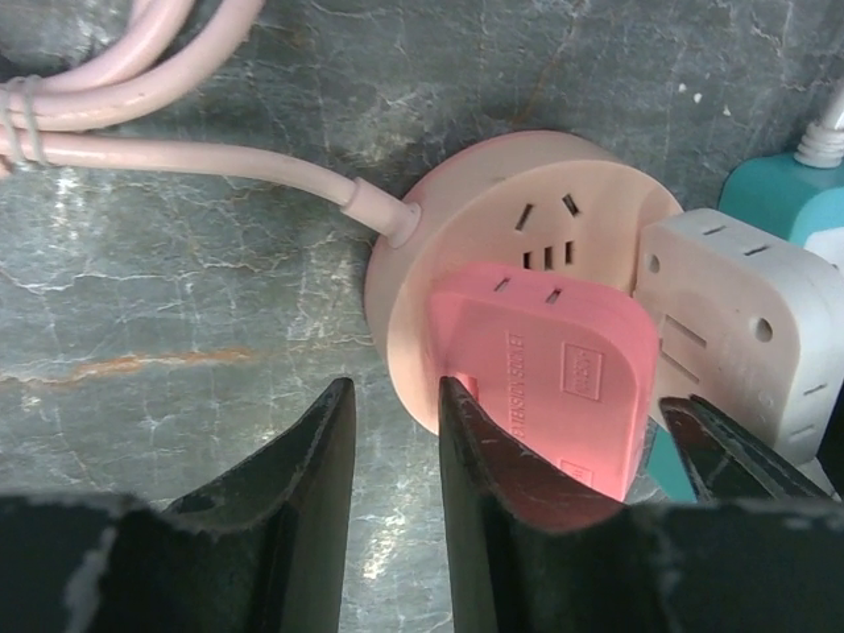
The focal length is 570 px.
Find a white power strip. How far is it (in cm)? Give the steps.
Position in the image: (748, 302)
Endpoints: (637, 286), (843, 375)
Size in pixels = √((843 - 637)² + (375 - 286)²) = 224 px
True size ≈ 5.2 cm
Depth = focal length · true size / size in pixels = 570 · 5.2 / 224 = 13.2 cm
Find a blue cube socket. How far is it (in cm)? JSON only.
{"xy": [838, 210], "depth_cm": 17.5}
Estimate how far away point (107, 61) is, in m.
0.116
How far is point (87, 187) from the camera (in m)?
0.145
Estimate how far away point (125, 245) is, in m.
0.155
